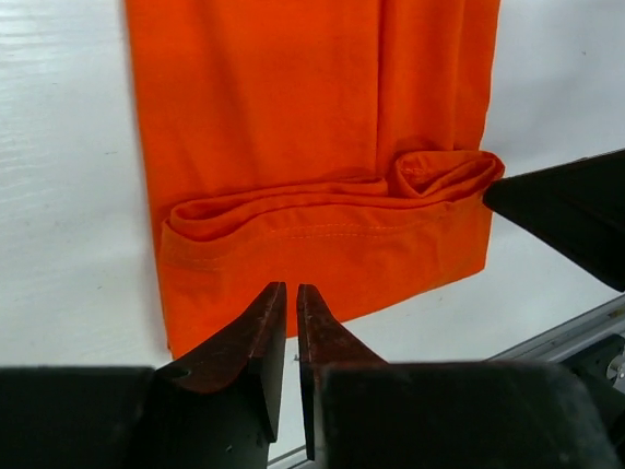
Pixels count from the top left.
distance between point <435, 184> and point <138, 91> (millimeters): 164
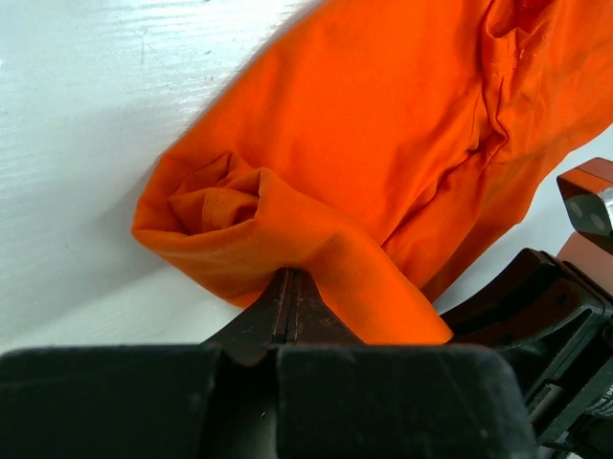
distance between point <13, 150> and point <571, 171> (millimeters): 257
